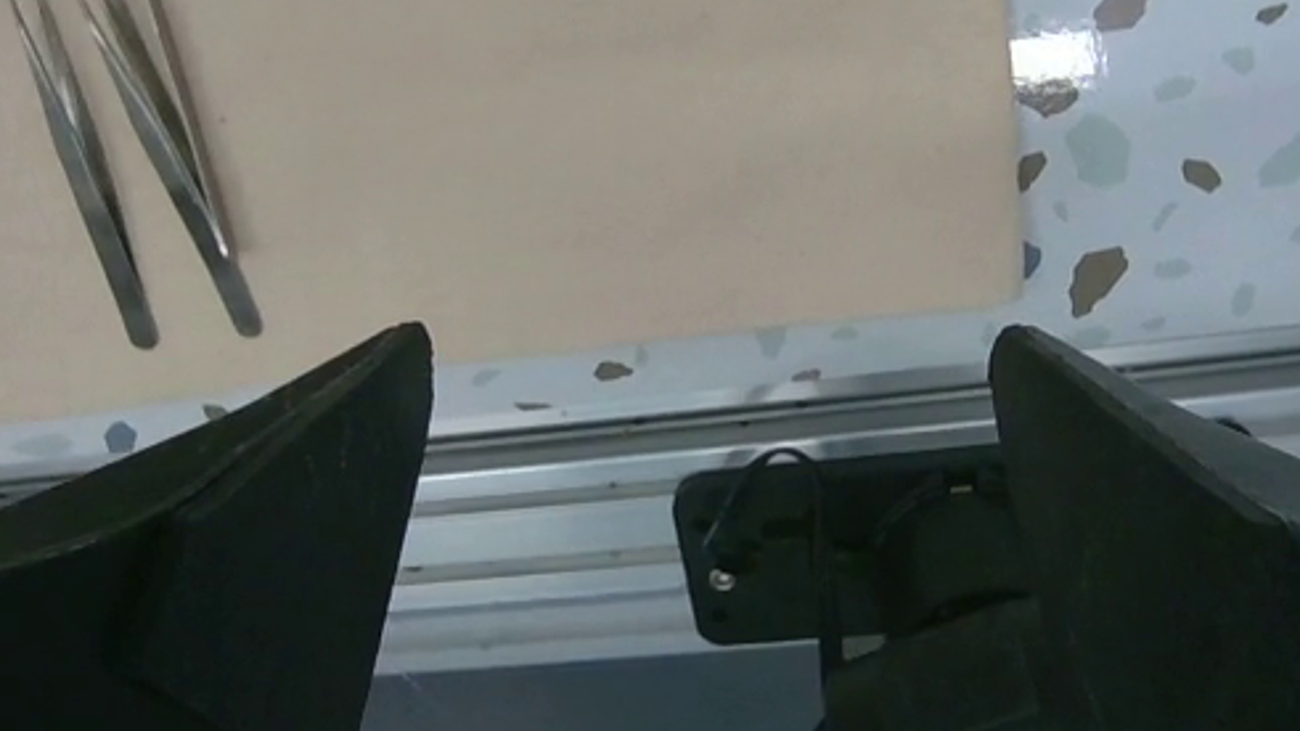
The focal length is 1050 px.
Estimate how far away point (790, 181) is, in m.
0.33
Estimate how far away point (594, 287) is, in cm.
34.6
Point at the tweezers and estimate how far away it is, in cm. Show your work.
Pixel: (72, 128)
Opposite edges: (40, 34), (145, 348)
Size in pixels = sqrt((145 - 40)^2 + (348 - 34)^2) = 331 px
Real size ≈ 11.2 cm
Distance from the camera = focal length * real size / size in pixels = 1050 * 11.2 / 331 = 35.5 cm
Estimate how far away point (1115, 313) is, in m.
0.34
